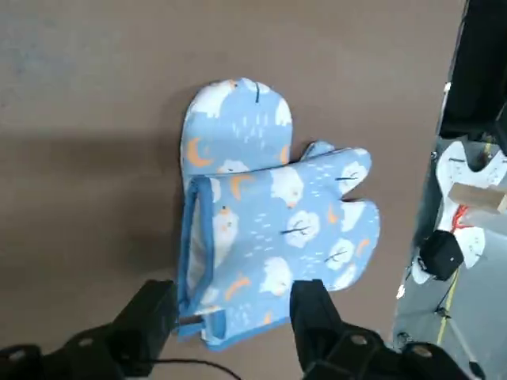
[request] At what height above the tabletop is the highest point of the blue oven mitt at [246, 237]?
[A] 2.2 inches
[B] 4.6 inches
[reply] [A]
